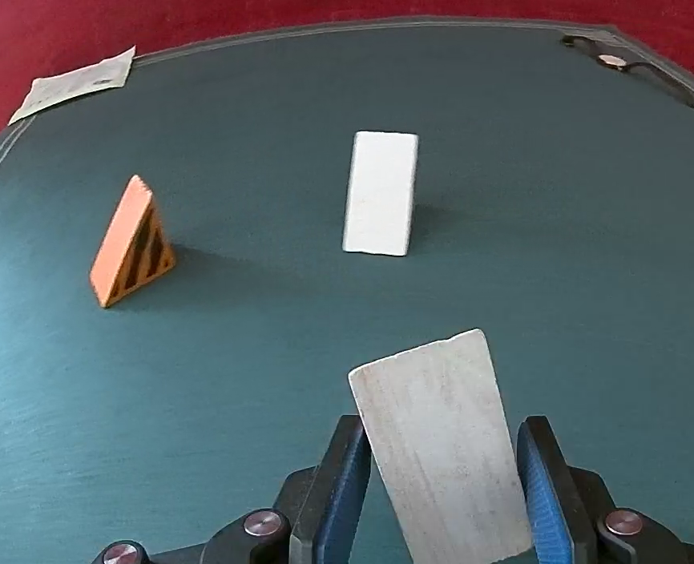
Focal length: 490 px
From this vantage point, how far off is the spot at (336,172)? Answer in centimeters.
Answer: 28.3 centimeters.
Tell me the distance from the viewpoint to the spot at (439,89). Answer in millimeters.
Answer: 368 millimeters.
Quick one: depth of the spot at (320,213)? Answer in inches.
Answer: 10.0 inches.
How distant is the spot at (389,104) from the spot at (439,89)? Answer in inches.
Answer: 2.0 inches.
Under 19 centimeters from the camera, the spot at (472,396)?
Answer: Yes.
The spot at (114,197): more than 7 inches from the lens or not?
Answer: Yes.
